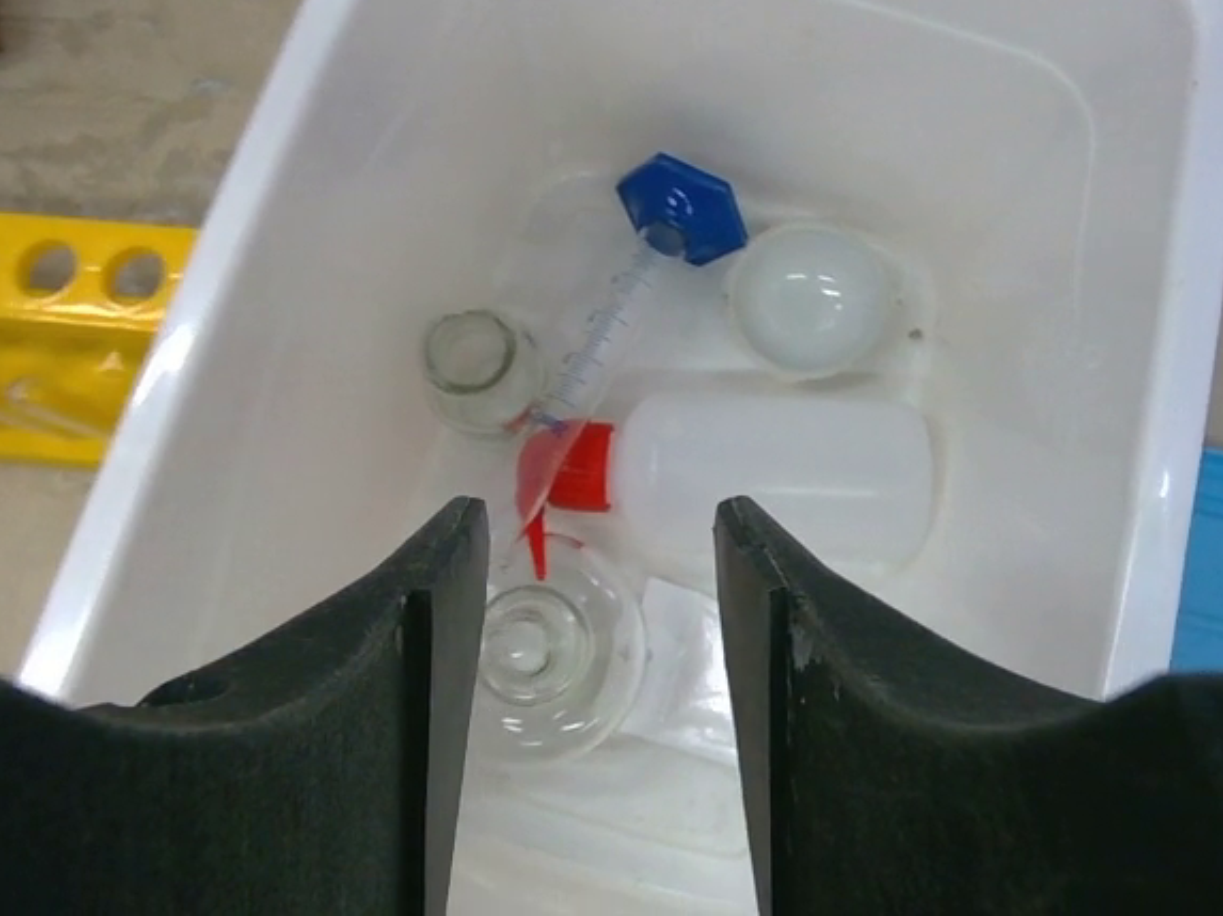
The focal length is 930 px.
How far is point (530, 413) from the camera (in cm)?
33.3
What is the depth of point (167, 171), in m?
0.423
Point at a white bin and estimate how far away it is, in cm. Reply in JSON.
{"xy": [942, 62], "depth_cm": 29.2}
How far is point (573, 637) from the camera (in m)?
0.304
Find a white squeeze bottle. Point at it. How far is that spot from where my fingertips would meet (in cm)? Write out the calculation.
Where the fingertips would meet: at (601, 514), depth ≈ 15.0 cm
White squeeze bottle: at (822, 455), depth ≈ 33.6 cm
Forward = object depth - fingertip depth = 33.6 - 15.0 = 18.6 cm
Right of the fingertips ≈ 7.9 cm
Down from the fingertips ≈ -0.1 cm
Distance = √(forward² + right² + down²) = √(18.6² + 7.9² + (-0.1)²) = 20.2 cm
